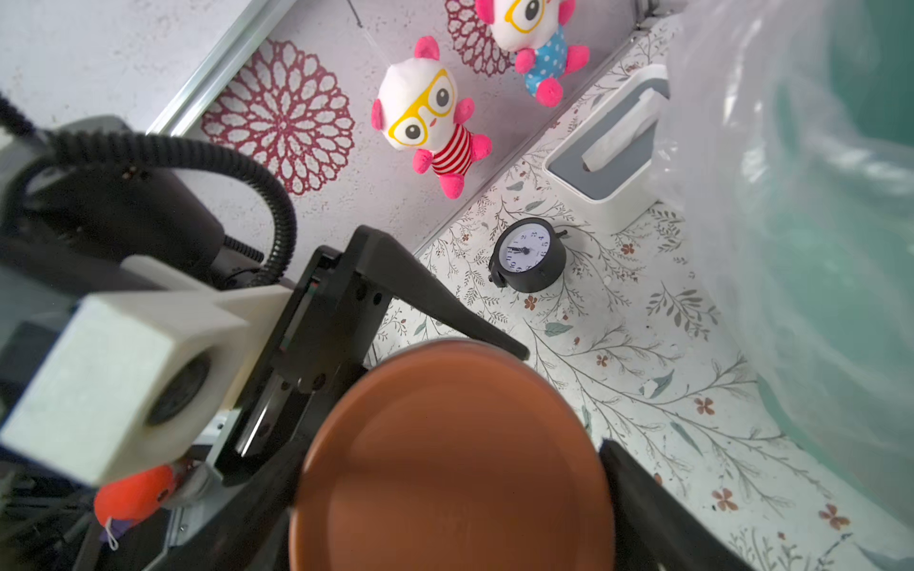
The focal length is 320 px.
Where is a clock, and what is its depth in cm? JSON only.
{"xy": [528, 256], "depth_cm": 40.2}
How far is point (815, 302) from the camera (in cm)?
6.9
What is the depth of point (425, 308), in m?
0.139
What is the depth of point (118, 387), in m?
0.066
